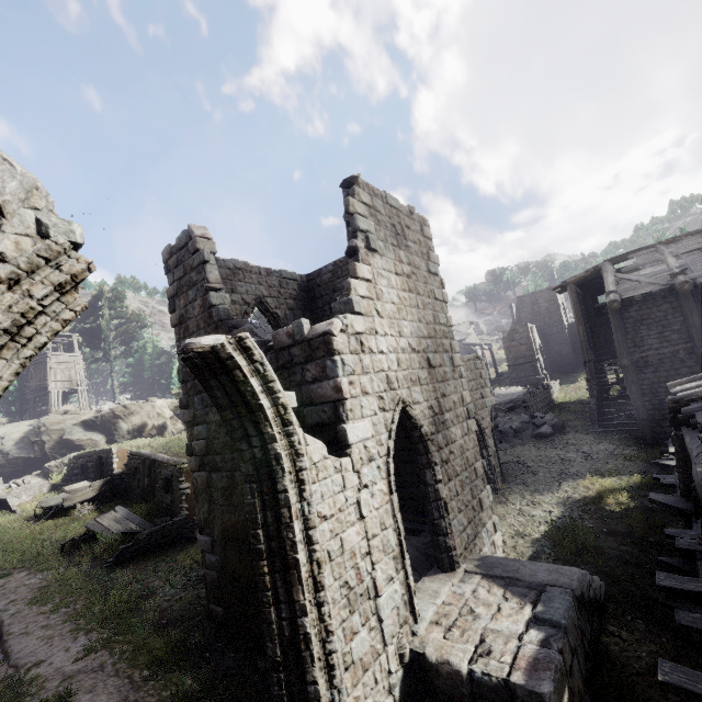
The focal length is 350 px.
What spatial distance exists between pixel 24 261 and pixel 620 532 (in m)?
14.9

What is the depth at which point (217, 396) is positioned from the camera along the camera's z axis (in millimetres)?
4816

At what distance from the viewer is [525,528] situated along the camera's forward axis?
38.8 feet

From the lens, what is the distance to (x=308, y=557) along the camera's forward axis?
16.2 feet

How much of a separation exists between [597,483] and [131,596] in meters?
16.5

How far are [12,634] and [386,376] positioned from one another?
1210cm

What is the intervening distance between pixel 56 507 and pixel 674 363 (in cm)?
3115

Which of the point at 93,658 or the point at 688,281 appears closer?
the point at 93,658

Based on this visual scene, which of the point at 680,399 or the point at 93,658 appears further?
the point at 680,399

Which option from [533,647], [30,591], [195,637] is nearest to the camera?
[533,647]

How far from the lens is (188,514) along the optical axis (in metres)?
14.9

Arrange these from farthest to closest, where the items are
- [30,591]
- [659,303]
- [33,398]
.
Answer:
[33,398] → [659,303] → [30,591]

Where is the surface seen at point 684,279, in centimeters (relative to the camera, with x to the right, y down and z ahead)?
(1448, -312, 1522)

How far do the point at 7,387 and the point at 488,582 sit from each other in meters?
8.82

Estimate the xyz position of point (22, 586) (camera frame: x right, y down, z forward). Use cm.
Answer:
(-1087, 779, 1162)

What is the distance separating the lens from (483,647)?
5797 millimetres

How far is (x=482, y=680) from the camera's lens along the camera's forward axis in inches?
209

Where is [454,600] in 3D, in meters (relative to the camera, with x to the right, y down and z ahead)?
(2.12, 5.09, 7.16)

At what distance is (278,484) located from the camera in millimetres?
4914

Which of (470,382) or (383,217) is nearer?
(383,217)

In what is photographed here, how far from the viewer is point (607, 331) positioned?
83.0ft

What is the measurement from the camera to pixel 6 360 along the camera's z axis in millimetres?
3172

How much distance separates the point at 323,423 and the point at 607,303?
665 inches
